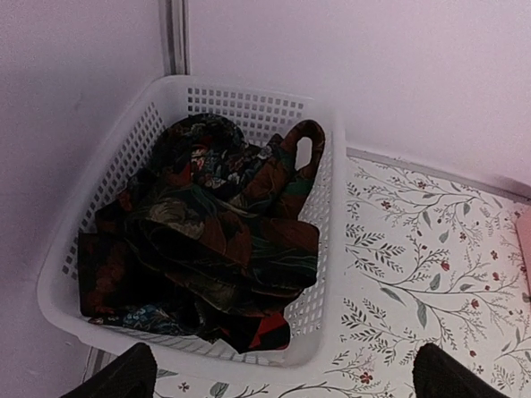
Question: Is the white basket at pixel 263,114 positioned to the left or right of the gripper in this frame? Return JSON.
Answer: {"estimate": "left"}

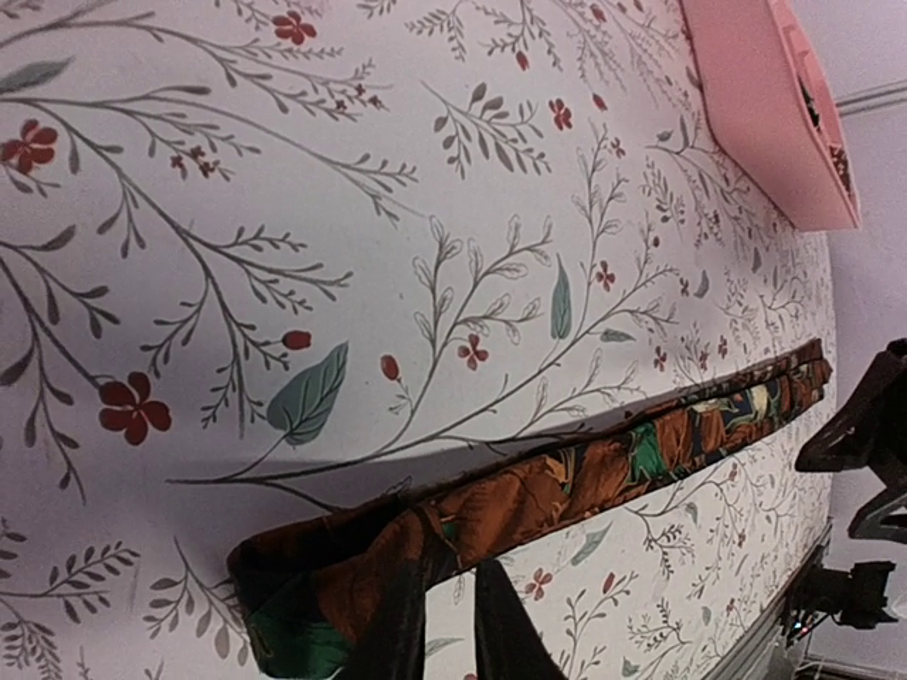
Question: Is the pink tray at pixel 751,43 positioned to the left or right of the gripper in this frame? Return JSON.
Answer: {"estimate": "right"}

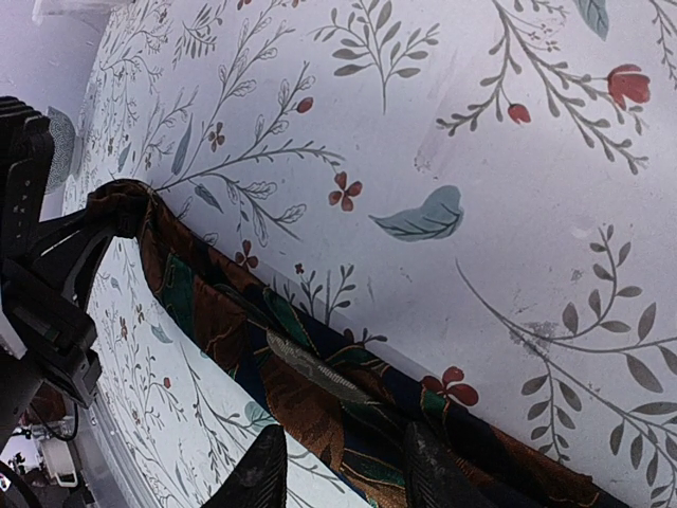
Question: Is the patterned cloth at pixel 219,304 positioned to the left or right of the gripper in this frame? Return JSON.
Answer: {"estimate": "left"}

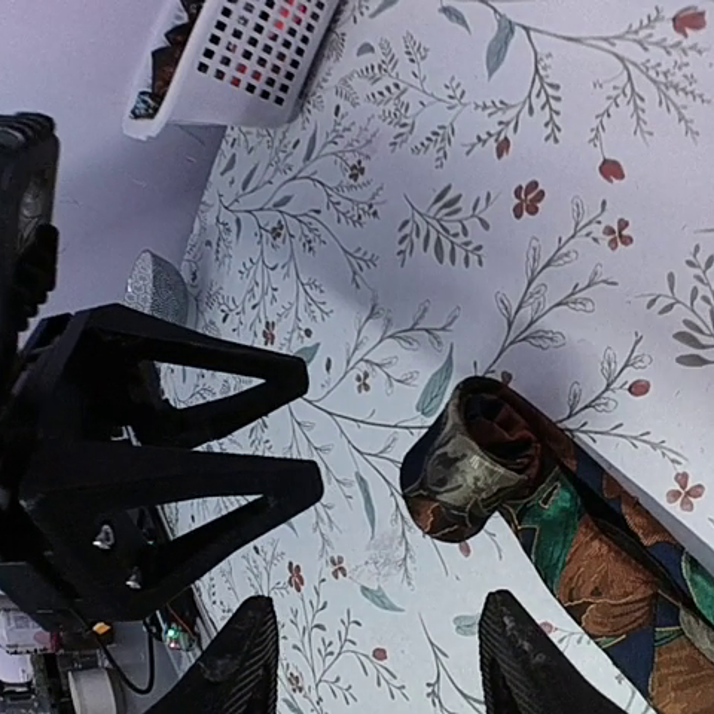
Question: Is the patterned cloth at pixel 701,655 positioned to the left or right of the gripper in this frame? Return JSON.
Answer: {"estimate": "right"}

